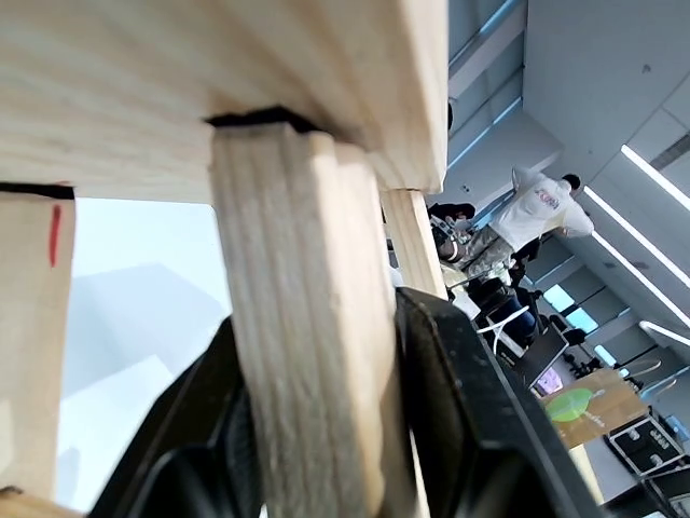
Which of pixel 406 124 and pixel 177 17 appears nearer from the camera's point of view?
pixel 177 17

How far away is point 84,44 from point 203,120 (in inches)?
0.87

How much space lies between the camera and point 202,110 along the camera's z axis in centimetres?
5.8

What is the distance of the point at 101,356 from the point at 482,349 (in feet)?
0.884

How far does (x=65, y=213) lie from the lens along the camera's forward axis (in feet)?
0.370

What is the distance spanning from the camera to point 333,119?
63mm

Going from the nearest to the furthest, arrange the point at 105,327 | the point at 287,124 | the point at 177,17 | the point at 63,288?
the point at 177,17, the point at 287,124, the point at 63,288, the point at 105,327

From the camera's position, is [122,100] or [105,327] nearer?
[122,100]

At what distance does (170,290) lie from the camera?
31.8 centimetres

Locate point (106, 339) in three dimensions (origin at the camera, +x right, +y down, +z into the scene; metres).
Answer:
(-0.179, 0.045, 0.246)

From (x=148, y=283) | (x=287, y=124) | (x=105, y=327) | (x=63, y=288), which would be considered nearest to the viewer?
(x=287, y=124)

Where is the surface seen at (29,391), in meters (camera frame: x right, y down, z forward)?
(-0.103, 0.037, 0.106)

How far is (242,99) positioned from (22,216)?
96 millimetres

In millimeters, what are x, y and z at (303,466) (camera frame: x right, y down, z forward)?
(-8, 35, 60)

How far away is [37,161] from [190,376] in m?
0.069

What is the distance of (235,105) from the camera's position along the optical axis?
2.24 inches

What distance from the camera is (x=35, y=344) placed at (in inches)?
4.23

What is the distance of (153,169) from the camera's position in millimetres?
97

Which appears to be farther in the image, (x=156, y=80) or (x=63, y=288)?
(x=63, y=288)

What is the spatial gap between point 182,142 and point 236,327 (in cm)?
4.3

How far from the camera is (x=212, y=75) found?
0.161 ft

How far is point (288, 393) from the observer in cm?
5.9

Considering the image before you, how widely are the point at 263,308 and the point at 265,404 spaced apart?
0.059 feet
